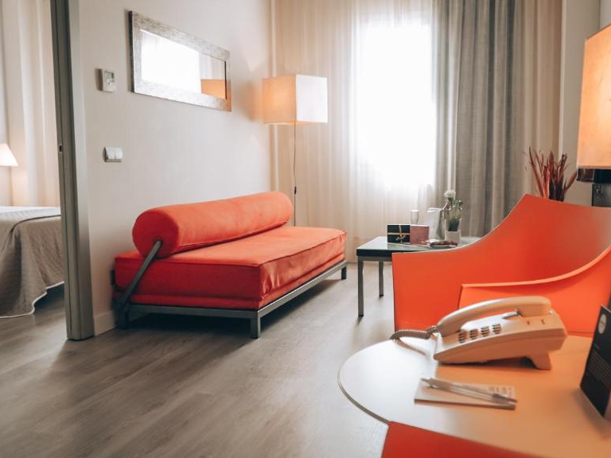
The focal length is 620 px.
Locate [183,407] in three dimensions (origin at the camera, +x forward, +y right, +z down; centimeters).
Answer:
(226, -45, 65)

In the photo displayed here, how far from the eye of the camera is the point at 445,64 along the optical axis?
17.5 feet

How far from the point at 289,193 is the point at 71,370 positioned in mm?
3519

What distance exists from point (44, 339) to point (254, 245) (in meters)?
1.30

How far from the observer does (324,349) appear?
2988 mm

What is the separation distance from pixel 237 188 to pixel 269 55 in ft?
4.76

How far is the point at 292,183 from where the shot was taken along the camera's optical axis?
19.5 feet

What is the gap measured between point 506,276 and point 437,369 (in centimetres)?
115

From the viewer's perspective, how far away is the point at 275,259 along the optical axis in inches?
134

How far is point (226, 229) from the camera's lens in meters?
3.93

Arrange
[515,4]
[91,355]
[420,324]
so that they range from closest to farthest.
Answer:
[420,324] → [91,355] → [515,4]

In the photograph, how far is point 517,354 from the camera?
1154mm

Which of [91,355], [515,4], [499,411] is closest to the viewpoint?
[499,411]

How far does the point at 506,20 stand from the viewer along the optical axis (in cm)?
509

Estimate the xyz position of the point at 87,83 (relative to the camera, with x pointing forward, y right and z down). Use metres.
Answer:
(3.25, -1.14, -0.76)

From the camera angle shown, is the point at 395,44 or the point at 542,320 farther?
the point at 395,44

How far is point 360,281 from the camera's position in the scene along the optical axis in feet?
11.9

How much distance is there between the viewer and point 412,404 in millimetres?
1046

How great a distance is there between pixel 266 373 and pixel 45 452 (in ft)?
3.20

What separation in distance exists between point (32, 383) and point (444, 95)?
4.05 meters

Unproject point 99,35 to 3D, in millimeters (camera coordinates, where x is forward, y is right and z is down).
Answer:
(3341, -1113, -1044)

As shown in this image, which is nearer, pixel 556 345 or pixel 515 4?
pixel 556 345

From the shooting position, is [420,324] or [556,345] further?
[420,324]
